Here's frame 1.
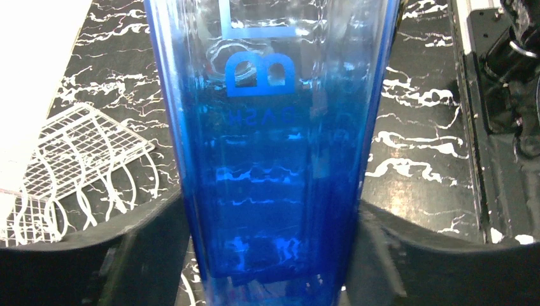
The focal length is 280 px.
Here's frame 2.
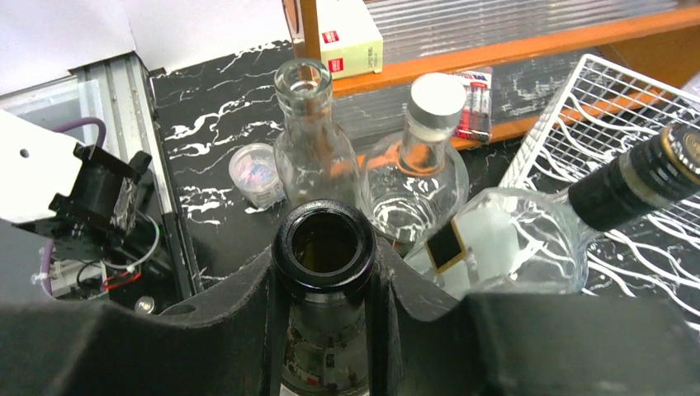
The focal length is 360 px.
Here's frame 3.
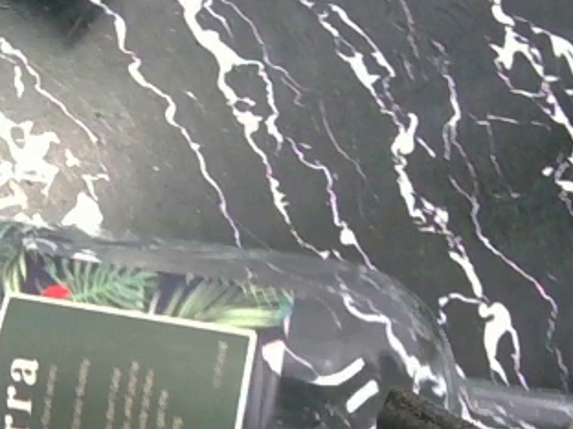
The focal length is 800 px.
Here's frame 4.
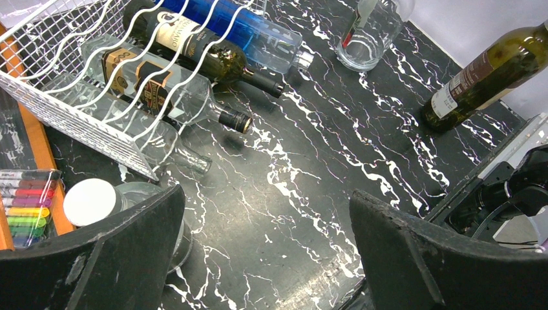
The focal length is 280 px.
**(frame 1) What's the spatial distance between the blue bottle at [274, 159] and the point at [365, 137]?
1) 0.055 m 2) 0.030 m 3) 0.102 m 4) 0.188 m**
2)

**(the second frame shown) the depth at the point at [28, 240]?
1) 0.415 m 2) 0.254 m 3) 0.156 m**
1)

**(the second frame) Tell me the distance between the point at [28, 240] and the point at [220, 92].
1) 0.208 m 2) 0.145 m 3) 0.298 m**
3)

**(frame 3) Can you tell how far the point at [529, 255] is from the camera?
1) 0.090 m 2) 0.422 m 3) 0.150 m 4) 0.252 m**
2)

